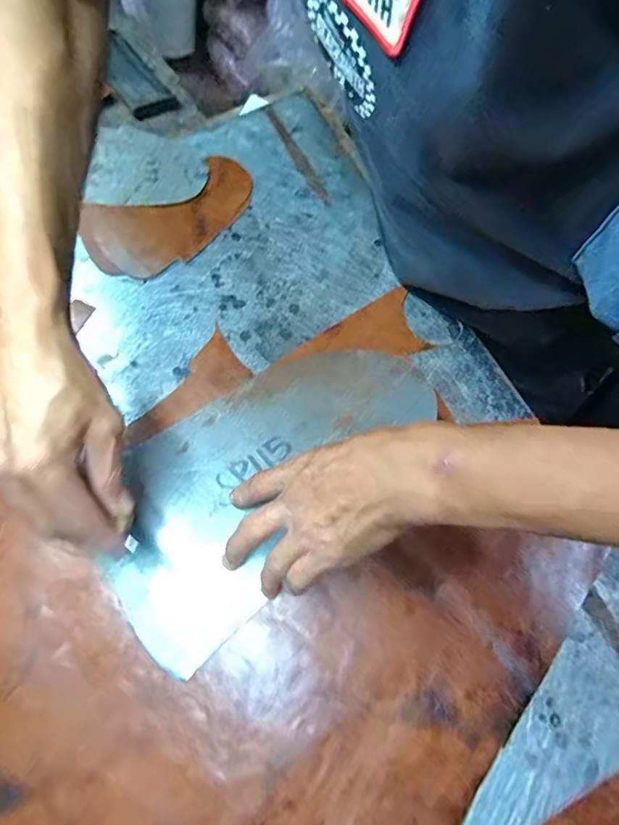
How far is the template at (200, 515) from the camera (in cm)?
37.6
